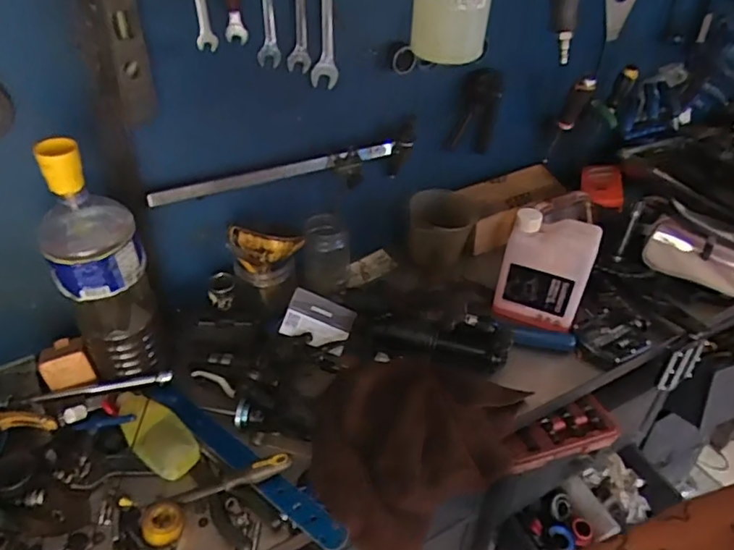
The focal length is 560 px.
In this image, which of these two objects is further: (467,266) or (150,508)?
(467,266)

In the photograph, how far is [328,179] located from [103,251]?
0.341 metres

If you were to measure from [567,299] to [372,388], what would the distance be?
35.1 cm

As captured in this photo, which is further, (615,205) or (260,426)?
(615,205)

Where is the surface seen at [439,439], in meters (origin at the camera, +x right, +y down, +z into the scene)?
(0.085, 0.195, 0.664)

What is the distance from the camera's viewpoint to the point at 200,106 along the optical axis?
699 mm

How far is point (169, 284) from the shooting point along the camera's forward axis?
802 mm

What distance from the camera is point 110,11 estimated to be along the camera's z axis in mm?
576

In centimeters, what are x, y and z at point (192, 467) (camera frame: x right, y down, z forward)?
(-21.1, 23.2, 67.6)

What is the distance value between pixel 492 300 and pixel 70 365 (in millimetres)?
636

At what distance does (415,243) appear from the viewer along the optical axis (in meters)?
0.930

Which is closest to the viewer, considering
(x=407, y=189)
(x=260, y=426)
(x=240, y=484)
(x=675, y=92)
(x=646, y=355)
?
(x=240, y=484)

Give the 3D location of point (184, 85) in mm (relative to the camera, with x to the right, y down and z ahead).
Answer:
(-219, -226, 671)

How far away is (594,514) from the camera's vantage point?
101.8 centimetres

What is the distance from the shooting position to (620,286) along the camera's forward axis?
3.016 feet

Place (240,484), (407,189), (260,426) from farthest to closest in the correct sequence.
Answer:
(407,189), (260,426), (240,484)

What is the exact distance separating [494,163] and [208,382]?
636mm

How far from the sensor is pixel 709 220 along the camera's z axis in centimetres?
93.4

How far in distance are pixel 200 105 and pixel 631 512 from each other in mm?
1038

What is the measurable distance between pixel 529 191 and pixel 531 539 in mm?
631

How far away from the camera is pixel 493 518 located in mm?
966

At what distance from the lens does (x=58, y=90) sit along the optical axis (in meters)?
0.602

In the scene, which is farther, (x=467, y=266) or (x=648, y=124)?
(x=648, y=124)
